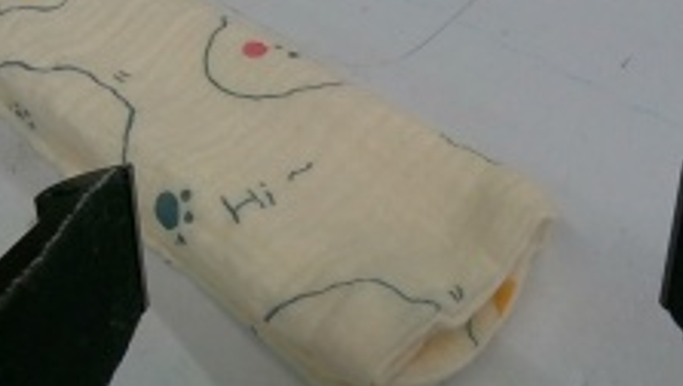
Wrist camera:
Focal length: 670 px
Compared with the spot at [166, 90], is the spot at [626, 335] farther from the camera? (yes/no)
No

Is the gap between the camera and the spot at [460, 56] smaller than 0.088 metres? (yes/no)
No

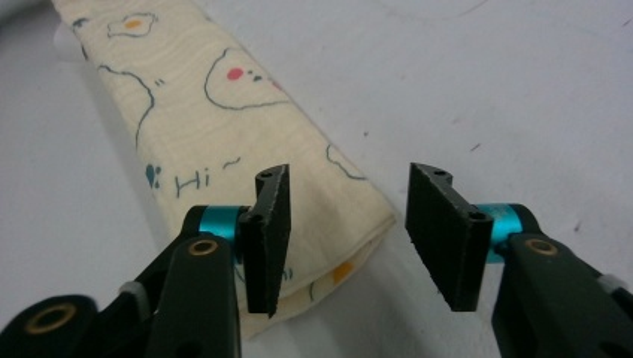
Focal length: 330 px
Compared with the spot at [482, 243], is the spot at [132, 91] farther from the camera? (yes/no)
Yes

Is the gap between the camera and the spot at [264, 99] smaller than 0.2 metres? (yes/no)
Yes

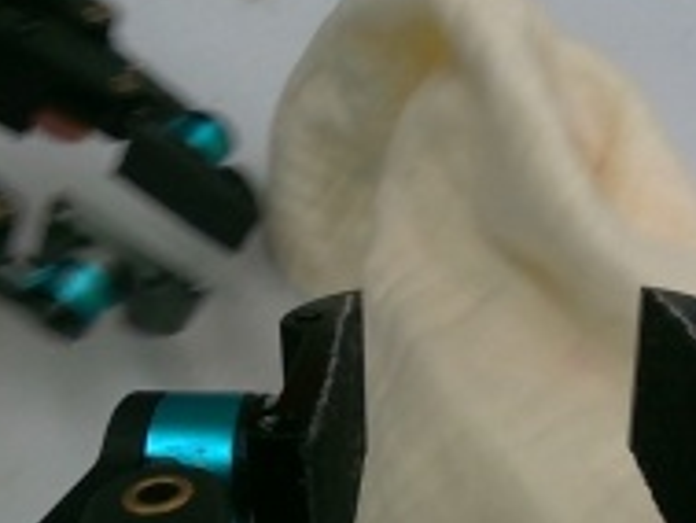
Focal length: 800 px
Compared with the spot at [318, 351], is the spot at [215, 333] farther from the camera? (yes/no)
Yes

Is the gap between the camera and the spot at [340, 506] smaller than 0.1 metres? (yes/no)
Yes

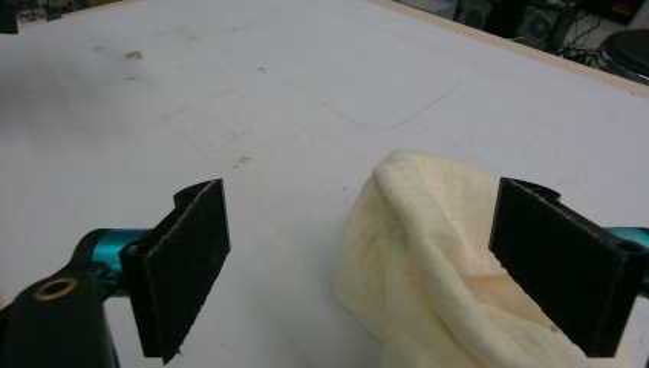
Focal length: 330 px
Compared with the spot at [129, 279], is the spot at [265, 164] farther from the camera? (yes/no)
Yes

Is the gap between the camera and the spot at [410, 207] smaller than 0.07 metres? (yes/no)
No

